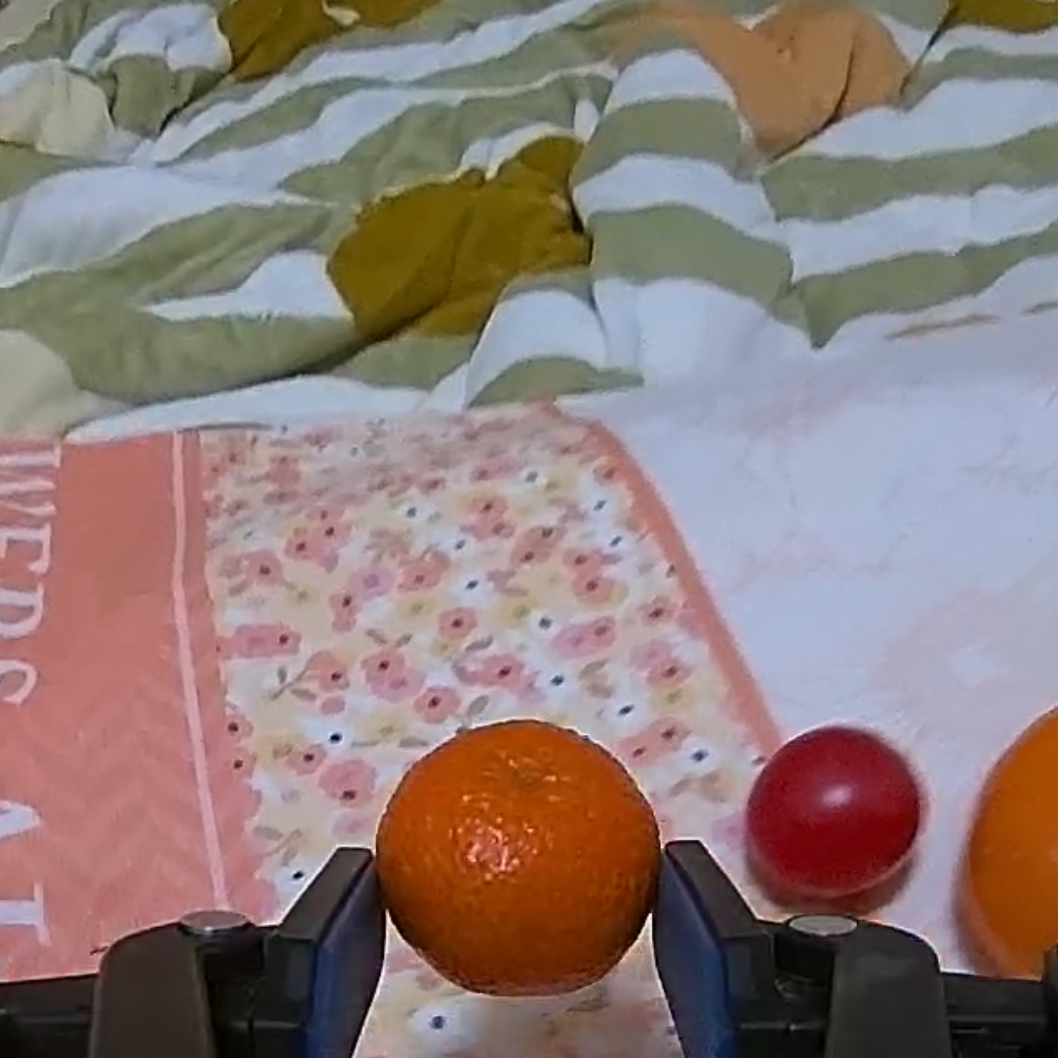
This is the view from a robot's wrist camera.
The mandarin is at a depth of 13.5 centimeters.
To fit around the mandarin, the fingers should spread 3.3 centimeters.
